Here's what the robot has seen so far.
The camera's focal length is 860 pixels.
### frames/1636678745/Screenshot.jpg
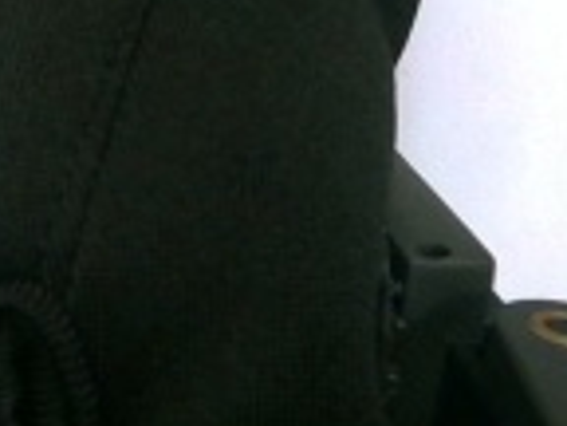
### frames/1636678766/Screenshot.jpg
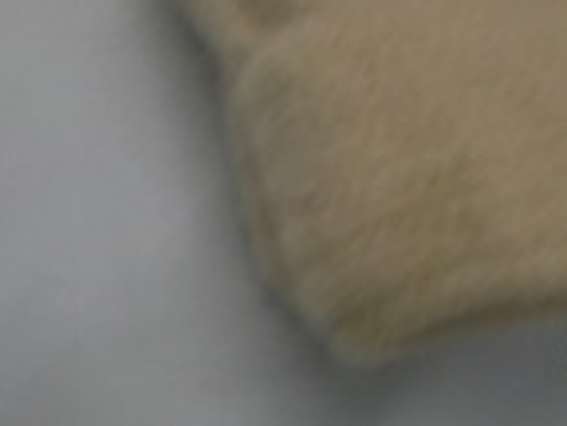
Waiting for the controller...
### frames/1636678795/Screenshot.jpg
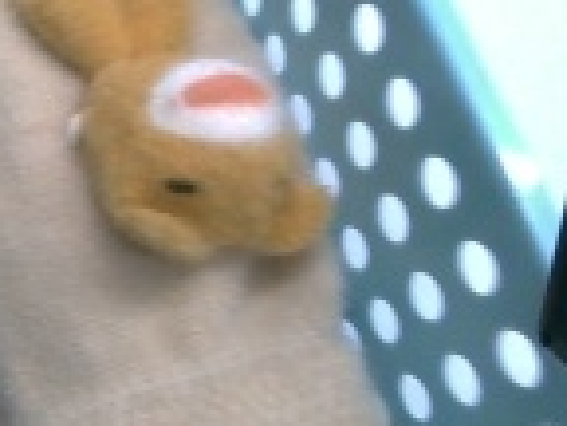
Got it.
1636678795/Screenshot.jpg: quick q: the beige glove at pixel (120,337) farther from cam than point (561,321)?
Yes
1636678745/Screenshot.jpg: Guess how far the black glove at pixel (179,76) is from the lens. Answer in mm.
80
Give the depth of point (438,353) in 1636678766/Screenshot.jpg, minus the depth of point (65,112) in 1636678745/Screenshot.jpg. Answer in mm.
80
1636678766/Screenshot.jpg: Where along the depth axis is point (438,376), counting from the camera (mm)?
156
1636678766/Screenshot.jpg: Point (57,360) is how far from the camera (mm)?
136
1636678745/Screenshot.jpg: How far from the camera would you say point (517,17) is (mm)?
191
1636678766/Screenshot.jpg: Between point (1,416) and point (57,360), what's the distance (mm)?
13
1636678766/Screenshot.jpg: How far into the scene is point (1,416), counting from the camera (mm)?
129
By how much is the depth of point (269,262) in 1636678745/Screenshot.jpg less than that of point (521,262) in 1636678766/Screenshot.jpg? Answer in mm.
55
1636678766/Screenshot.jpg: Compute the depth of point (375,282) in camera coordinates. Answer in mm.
132
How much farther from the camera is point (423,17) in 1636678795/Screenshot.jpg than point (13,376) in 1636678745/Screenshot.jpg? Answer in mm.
71
